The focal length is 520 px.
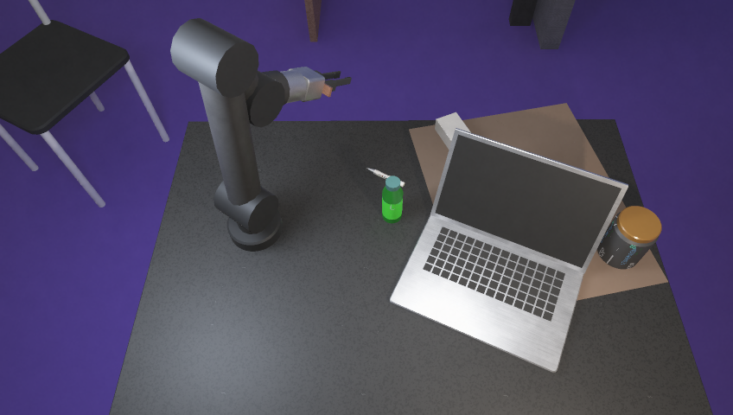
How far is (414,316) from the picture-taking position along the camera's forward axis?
102.5 centimetres

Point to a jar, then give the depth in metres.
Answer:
(629, 237), 0.982 metres

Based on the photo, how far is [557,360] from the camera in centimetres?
95.8

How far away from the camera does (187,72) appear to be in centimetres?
78.2

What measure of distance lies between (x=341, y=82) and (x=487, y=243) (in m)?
0.45

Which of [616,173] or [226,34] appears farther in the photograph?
[616,173]

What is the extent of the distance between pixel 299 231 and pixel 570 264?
56.7 cm

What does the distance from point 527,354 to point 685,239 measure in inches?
51.12

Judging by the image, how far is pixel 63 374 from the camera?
169.7 cm

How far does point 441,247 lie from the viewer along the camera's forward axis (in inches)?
43.05

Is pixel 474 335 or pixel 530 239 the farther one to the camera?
pixel 530 239

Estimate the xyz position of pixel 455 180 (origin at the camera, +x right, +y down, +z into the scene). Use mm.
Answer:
(183, -56, 1080)

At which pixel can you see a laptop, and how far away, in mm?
[507, 247], 1090 mm

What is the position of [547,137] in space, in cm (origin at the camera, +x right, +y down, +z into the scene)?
(43.8, -17.0, 126.8)

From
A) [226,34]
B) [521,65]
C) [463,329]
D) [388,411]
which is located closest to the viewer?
[226,34]

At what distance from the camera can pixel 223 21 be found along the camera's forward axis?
267.7 centimetres

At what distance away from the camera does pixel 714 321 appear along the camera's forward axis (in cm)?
174.3

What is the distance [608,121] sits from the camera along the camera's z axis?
129.1 cm

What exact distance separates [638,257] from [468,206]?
1.113 ft

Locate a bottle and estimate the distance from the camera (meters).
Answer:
[391, 200], 1.070 meters
